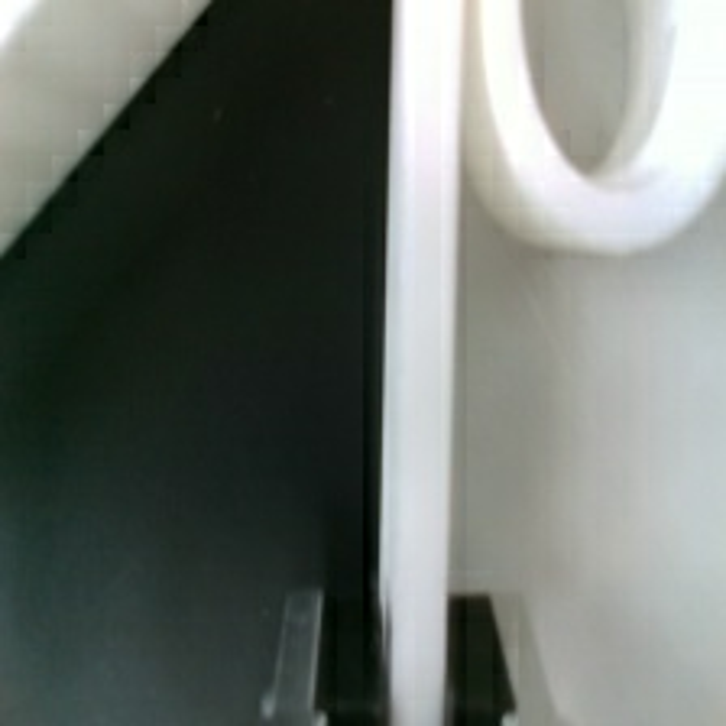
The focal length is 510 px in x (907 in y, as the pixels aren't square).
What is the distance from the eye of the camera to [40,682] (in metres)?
0.097

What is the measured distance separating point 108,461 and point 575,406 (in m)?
0.081

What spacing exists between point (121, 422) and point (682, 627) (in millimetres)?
97

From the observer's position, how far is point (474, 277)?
0.077m

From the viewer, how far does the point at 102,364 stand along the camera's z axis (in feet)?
0.306

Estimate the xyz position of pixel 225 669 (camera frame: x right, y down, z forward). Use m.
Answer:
(-0.027, 0.033, 0.098)

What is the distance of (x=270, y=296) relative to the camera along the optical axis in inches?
3.67

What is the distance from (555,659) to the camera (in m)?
0.082

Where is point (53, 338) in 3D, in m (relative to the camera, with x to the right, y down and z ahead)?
(-0.057, -0.002, 0.093)

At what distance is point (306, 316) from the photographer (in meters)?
0.094

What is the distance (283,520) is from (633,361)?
61 millimetres

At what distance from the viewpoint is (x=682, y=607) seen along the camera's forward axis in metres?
0.081

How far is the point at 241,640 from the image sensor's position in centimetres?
9.7

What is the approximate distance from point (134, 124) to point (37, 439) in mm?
37

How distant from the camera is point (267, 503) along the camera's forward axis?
96 mm

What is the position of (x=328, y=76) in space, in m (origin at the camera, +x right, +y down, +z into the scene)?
(-0.007, -0.028, 0.091)
